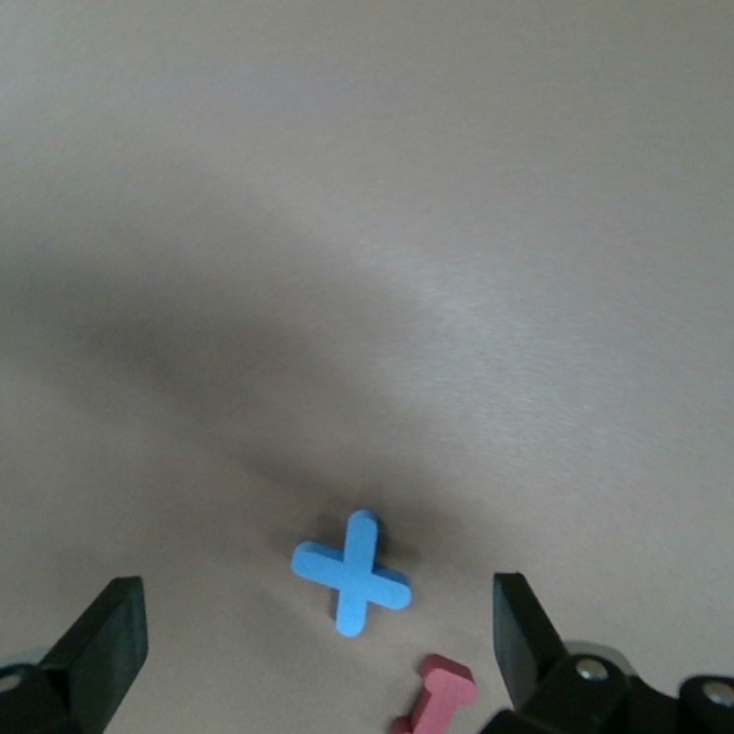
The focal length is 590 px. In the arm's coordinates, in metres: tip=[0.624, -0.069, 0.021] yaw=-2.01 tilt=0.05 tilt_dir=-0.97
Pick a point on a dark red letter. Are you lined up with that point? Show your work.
Dark red letter: pixel (436, 698)
Where the gripper would land: (322, 563)
Error right in the image ≈ 0.034 m
Error up in the image ≈ -0.042 m
Image right, in the arm's axes = (cos(yaw), sin(yaw)) = (cos(-2.01), sin(-2.01)) = (-0.425, -0.905)
Image up, in the arm's axes = (-sin(yaw), cos(yaw)) = (0.905, -0.425)
Move = error right · image right + error up · image up = 0.034 · (-0.425, -0.905) + (-0.042) · (0.905, -0.425) = (-0.052, -0.013) m
Target = tip + move = (0.624, -0.069) + (-0.052, -0.013) = (0.572, -0.082) m
Distance to move = √((-0.052)² + (-0.013)²) = 0.054 m
Lined up (within 0.02 m)? 0.054 ≥ 0.02, so no
